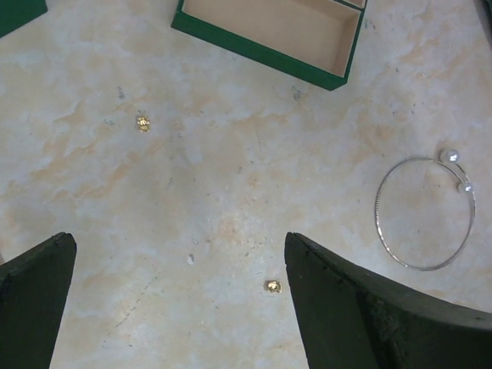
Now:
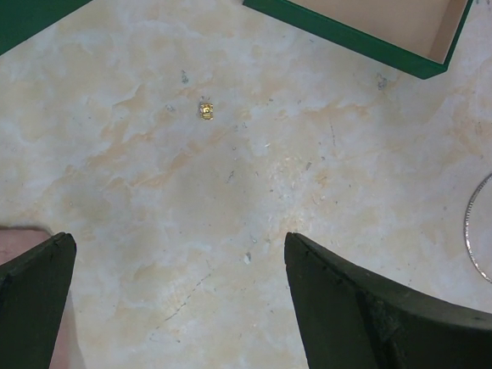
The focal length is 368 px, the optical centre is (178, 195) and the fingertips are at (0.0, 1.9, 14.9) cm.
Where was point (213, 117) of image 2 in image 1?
[150, 129]
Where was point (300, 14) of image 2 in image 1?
[222, 36]
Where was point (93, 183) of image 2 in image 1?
[37, 197]
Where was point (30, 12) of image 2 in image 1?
out of view
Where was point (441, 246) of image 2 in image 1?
[358, 234]
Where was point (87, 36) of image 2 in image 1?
[25, 56]
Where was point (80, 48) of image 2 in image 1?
[18, 68]
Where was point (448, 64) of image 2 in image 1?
[347, 78]
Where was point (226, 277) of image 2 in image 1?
[172, 279]
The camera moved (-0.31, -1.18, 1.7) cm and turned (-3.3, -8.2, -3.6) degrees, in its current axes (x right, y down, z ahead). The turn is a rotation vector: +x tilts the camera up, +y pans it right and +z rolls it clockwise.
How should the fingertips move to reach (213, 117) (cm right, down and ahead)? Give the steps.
In image 1: (150, 129)
Lens distortion: small
Corrected for the turn = (150, 129) rotated by (3.3, 8.2, 3.6) degrees = (208, 107)
Disparity in y = 107 − 117 = -10 px
Pixels from centre = 107 − 195 = -88 px
Depth = (focal length × move down − pixels from centre × move ahead) ÷ disparity = (368 × (-1.18) − (-88) × 1.7) ÷ (-10) = (-434.24 − (-149.6)) ÷ (-10) = -284.64 ÷ (-10) = 28.5 cm
Right of the camera = (x − centre x) × depth ÷ focal length = (213 − 178) × 28.5 ÷ 368 = 2.7 cm
Down from the camera = (y − centre y) × depth ÷ focal length = (117 − 195) × 28.5 ÷ 368 = -6.0 cm
From the fingertips = (right, down, depth) − fingertips = (2.7, -6.0, 28.5) − (0.0, 1.9, 14.9) = (2.7, -7.9, 13.6) cm
Is that point where the fingertips would close? no
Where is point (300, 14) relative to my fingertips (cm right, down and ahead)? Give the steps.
In image 1: (222, 36)
Lens distortion: small, but the point shifts too little to triangulate reliably
Depth by eye ≈ 26.3 cm
Right of the camera ≈ 8.9 cm
Down from the camera ≈ -13.0 cm
From the fingertips = (right, down, depth) − fingertips = (8.9, -13.0, 26.3) − (0.0, 1.9, 14.9) = (8.9, -14.9, 11.4) cm
Is that point where the fingertips would close? no
